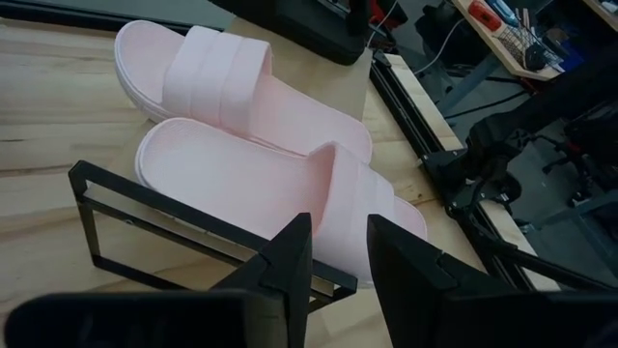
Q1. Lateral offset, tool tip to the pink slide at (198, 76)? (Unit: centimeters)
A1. left 9.8

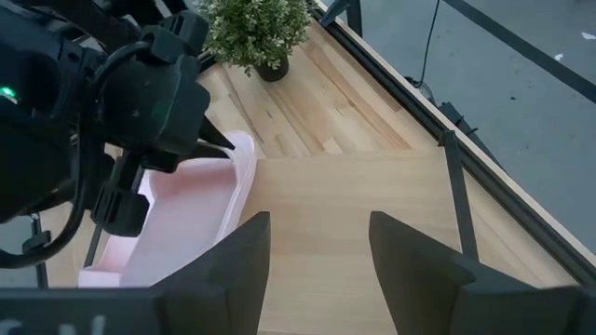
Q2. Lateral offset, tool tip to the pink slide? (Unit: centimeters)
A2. left 11.6

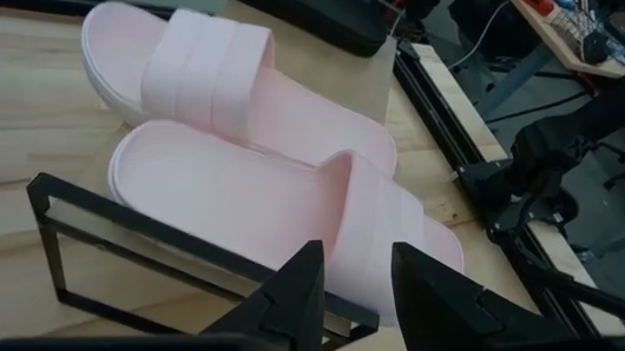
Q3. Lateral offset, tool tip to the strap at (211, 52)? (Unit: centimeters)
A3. left 8.4

